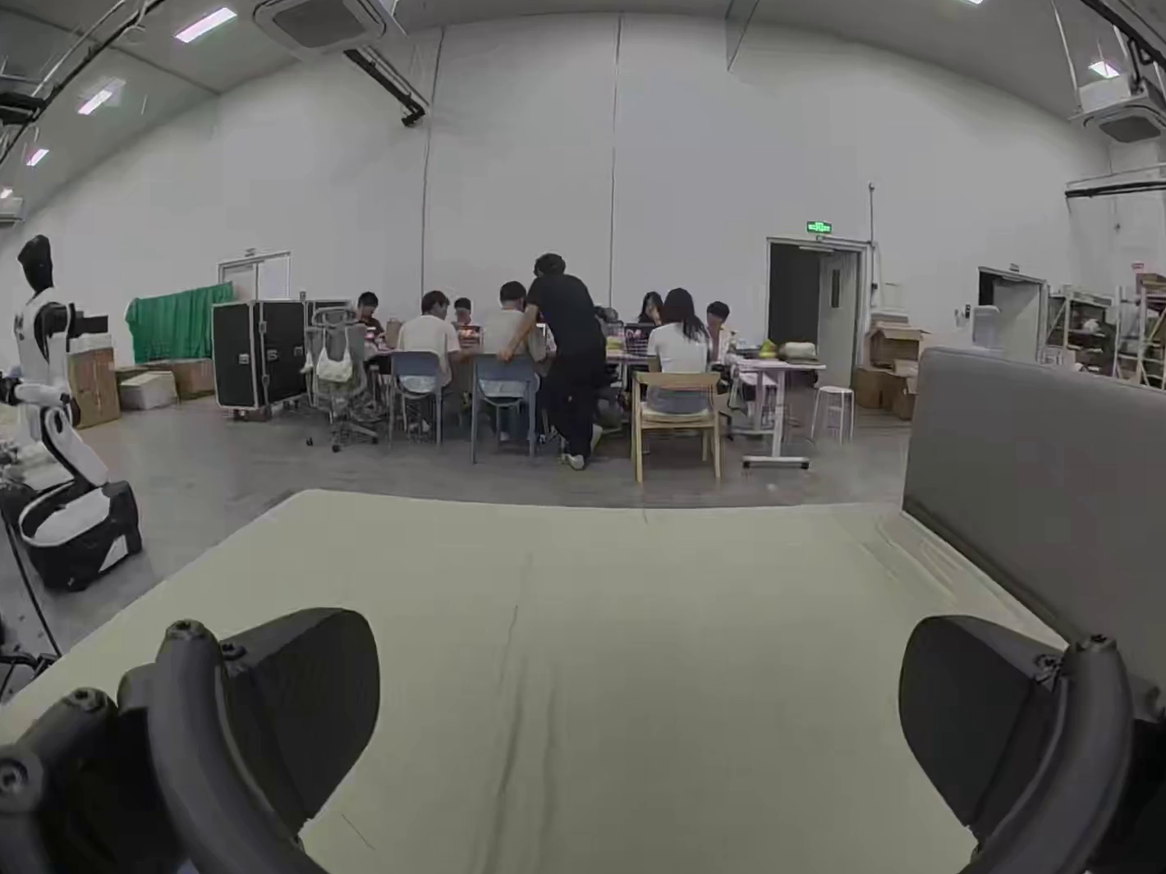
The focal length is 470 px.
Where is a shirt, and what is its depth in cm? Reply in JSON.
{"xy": [564, 300], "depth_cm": 292.5}
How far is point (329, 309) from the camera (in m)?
3.053
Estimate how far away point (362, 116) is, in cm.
517.9
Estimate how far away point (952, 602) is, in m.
0.798
